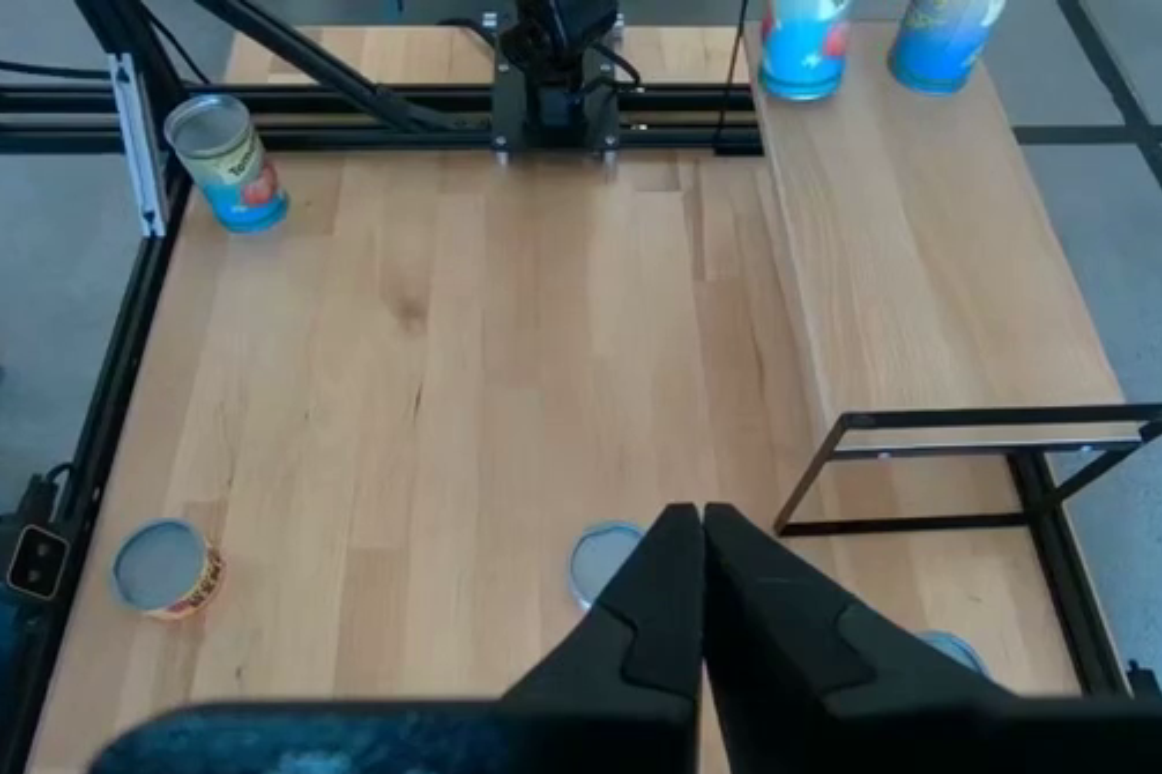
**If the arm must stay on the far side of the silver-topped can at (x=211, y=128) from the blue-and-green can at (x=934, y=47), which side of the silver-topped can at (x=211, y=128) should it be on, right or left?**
left

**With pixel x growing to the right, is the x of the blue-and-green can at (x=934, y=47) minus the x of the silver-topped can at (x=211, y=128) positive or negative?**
positive

